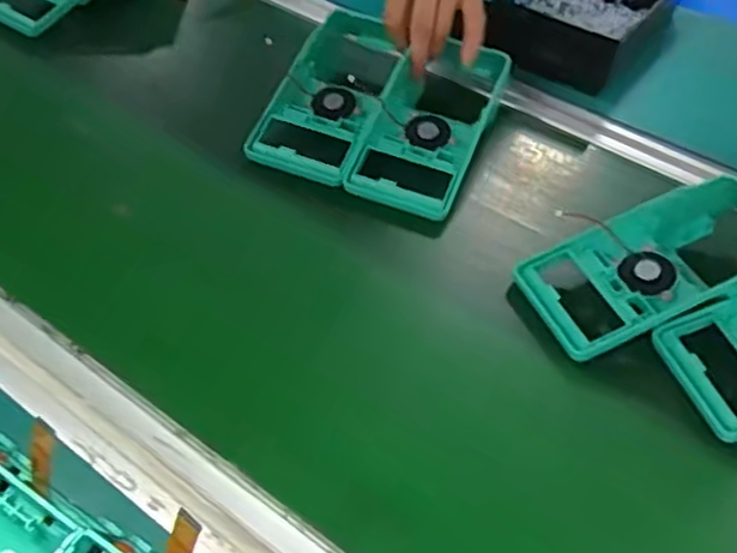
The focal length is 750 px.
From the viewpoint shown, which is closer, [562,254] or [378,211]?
[562,254]

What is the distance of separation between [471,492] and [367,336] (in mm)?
200

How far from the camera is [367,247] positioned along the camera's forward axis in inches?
28.52

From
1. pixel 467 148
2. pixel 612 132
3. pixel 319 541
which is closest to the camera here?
pixel 319 541

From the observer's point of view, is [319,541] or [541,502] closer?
[319,541]

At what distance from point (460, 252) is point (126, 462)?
17.12 inches

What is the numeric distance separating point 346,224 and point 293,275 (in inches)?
2.75

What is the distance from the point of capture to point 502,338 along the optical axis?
76.0 cm

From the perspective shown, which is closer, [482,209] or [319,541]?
[319,541]

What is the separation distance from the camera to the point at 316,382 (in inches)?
29.84

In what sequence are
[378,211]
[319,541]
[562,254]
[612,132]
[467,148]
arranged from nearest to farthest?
[319,541]
[562,254]
[467,148]
[612,132]
[378,211]

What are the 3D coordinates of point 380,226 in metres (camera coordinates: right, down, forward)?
(0.012, -0.049, 0.722)

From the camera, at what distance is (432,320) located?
75.9cm

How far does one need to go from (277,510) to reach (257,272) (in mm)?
352

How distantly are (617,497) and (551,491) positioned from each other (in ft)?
0.22

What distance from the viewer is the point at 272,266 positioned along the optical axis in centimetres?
69.7

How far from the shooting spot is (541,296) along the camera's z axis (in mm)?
470

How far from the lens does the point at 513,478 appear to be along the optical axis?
31.01 inches

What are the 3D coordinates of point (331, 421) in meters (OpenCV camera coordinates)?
(-0.037, 0.146, 0.769)

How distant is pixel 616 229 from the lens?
0.49m

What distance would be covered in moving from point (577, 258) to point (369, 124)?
0.607 ft

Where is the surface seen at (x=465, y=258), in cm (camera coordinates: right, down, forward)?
(9.6, -1.8, 73.7)

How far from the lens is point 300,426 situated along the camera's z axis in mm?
763
